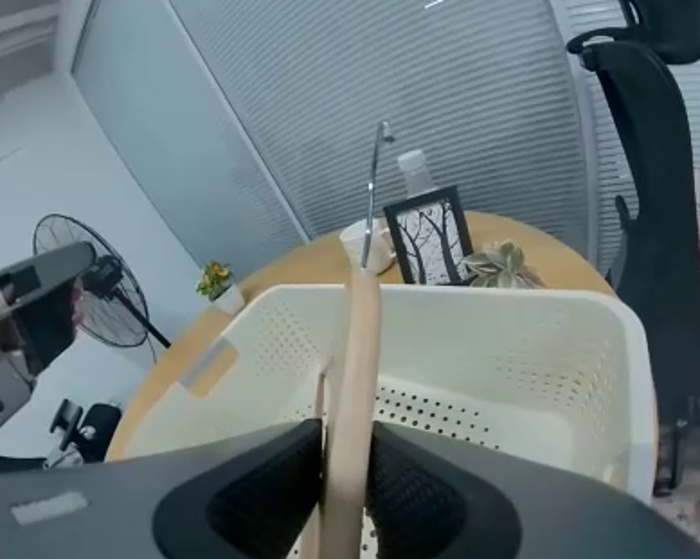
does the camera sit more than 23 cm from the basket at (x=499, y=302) no
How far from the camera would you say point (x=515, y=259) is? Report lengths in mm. 296 mm
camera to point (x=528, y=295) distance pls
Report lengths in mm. 152 mm
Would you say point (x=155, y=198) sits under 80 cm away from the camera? no
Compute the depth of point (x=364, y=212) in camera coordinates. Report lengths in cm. 100.5 cm
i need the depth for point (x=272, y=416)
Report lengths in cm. 32.4 cm
